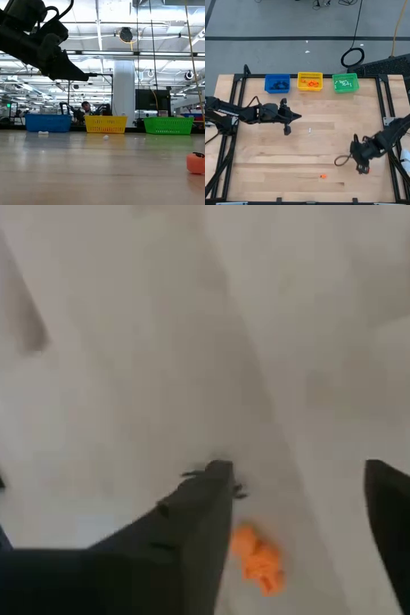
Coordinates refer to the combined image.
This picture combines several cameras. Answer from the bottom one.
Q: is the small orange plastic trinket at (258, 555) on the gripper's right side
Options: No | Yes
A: No
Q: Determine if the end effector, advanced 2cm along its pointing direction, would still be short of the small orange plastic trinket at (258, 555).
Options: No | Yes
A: Yes
